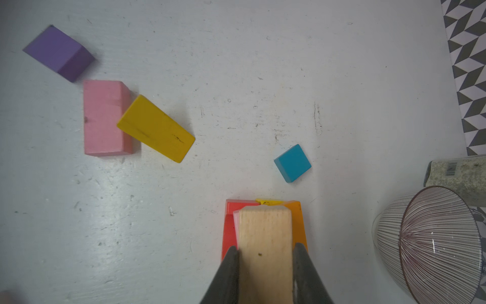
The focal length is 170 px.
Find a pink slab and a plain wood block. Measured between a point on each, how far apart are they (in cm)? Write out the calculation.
Pink slab: pixel (107, 94), depth: about 14.9 cm
Plain wood block: pixel (265, 222), depth: about 8.5 cm
Difference in the image plane: about 16.2 cm
Depth difference = 14.9 - 8.5 = 6.4 cm
Straight-line distance = sqrt(difference in the image plane^2 + depth difference^2) = sqrt(16.2^2 + 6.4^2) = 17.4 cm
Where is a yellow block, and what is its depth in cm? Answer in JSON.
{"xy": [144, 122], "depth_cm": 13.9}
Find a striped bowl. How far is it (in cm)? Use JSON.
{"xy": [426, 234], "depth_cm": 20.2}
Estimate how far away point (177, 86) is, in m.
0.180
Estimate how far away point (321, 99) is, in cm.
22.4
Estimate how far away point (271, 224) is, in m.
0.085
